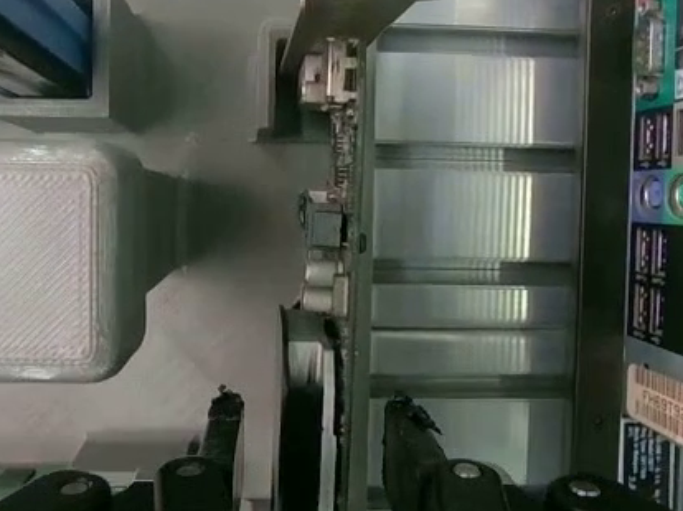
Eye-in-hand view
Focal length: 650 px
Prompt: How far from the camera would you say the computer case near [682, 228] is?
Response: 192 mm

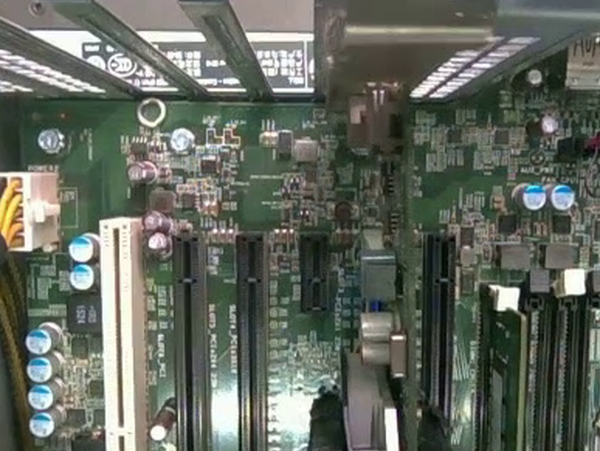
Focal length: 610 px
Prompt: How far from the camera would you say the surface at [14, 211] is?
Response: 179 mm

